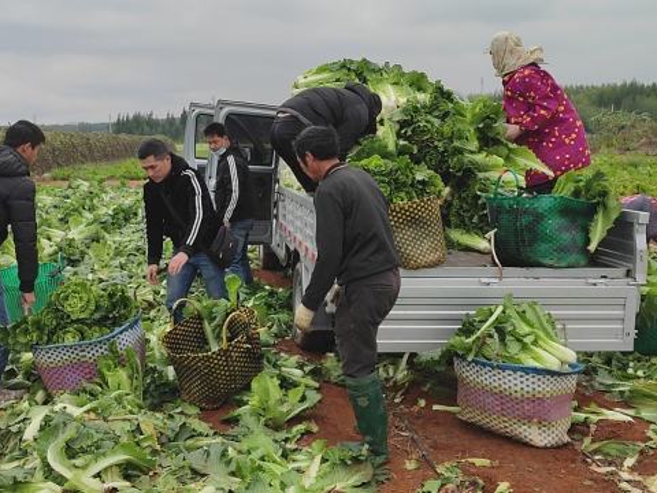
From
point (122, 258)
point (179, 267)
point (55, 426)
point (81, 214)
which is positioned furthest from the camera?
point (81, 214)

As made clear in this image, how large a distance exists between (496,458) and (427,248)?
1402mm

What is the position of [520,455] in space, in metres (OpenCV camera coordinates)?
(1.16, 1.26, 4.47)

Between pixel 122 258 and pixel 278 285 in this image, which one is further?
pixel 122 258

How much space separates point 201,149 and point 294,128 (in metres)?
4.83

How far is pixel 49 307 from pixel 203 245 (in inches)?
60.8

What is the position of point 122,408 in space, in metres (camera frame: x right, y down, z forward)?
(-1.34, 1.05, 4.64)

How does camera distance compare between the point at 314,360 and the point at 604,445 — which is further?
the point at 314,360

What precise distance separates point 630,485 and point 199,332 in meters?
3.05

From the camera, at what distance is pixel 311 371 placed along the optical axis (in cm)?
600

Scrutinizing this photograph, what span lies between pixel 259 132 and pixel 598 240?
496 cm

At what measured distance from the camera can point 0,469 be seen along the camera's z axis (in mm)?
3978

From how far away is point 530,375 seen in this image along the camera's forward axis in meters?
4.39

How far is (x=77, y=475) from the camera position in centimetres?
377

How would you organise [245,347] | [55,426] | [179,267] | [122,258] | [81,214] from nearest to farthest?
[55,426] → [245,347] → [179,267] → [122,258] → [81,214]

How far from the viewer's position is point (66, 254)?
10864 millimetres

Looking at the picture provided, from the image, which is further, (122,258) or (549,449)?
(122,258)

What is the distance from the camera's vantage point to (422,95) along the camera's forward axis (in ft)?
22.5

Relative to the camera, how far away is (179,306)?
6236mm

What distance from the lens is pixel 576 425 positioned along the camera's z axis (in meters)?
4.99

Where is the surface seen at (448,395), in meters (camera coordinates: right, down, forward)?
(0.88, 1.10, 5.44)

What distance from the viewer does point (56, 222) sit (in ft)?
46.6

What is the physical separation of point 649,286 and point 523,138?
1563 millimetres
